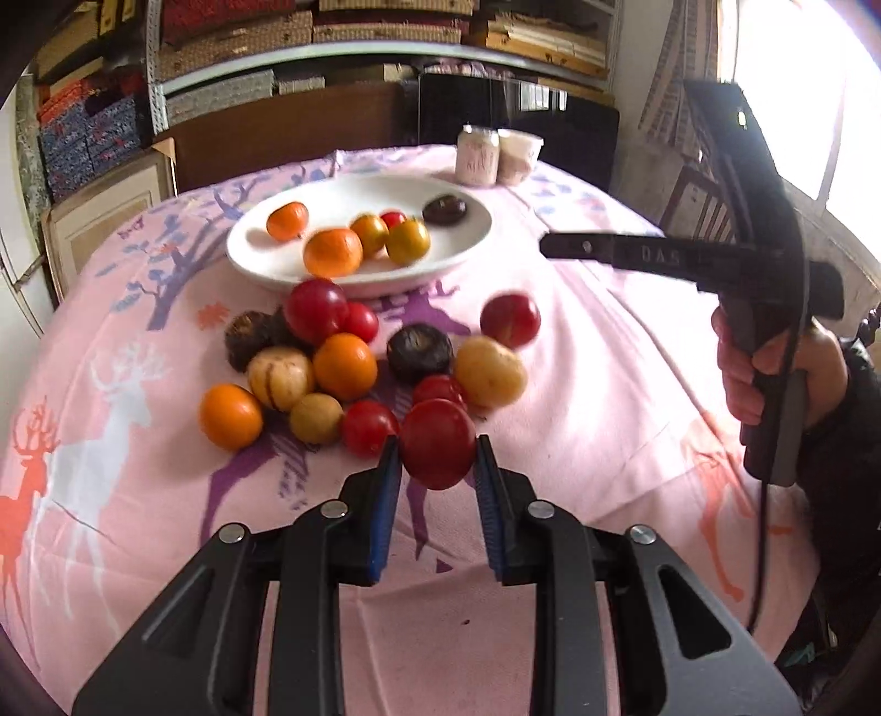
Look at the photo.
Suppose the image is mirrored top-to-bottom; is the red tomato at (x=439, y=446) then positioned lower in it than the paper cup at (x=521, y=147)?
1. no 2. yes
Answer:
1
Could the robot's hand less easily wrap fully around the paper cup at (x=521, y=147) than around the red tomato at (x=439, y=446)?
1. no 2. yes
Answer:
2
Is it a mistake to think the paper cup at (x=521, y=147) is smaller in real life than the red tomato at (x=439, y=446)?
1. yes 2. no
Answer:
1
